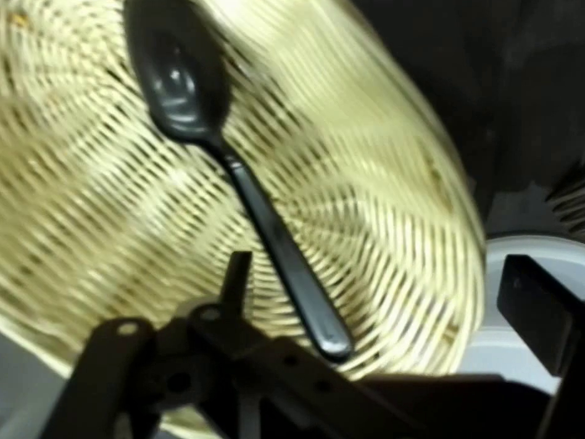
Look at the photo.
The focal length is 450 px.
does the camera sit more than 13 inches from the pale plastic lid at (566, 263)
Reply YES or NO.
NO.
does the camera sit more than 10 inches from the pale wicker basket at (85, 214)
Reply YES or NO.
NO.
does the camera sit more than 11 inches from the spot at pixel (273, 154)
Reply YES or NO.
NO.
does the camera sit more than 3 inches from the spot at pixel (99, 333)
Reply YES or NO.
YES.
does the camera sit more than 3.8 inches from the spot at pixel (190, 257)
Reply YES or NO.
YES.
does the camera sit more than 7 inches from the spot at pixel (397, 385)
Reply YES or NO.
NO.
the depth at the spot at pixel (535, 196) in inches?
7.2 inches.
